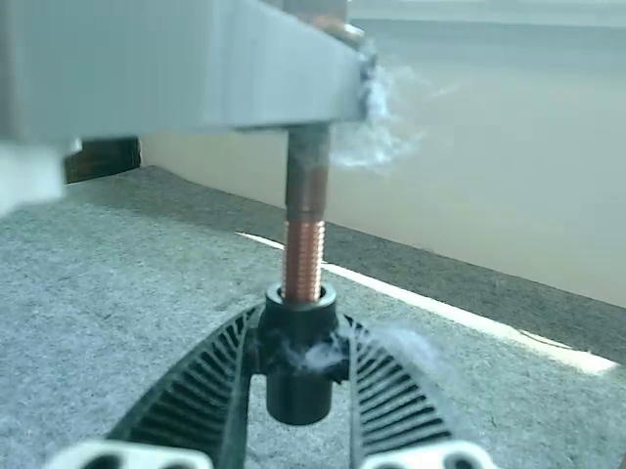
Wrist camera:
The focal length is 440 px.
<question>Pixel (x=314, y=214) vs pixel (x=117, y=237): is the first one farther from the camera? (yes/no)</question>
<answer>no</answer>
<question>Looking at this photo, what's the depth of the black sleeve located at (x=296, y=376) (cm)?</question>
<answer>10.7</answer>
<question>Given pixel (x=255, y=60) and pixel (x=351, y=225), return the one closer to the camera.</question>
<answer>pixel (x=255, y=60)</answer>
